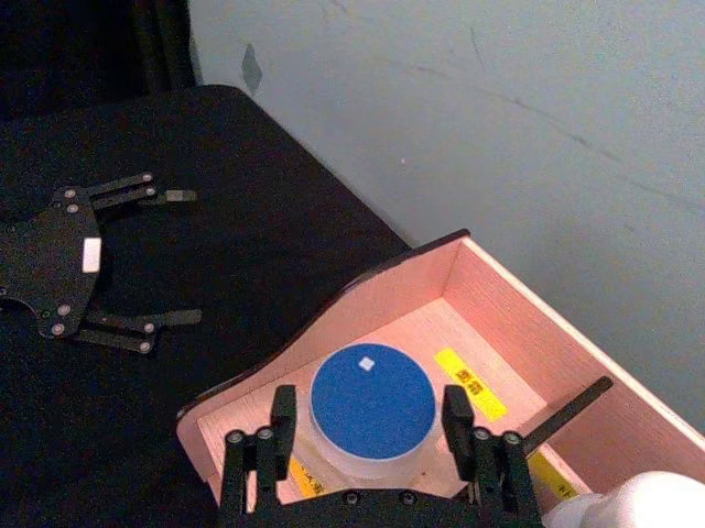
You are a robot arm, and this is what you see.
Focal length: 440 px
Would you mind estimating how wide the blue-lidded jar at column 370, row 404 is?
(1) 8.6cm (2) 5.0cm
(2) 5.0cm
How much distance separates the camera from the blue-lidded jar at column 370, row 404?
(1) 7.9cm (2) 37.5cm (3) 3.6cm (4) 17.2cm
(4) 17.2cm
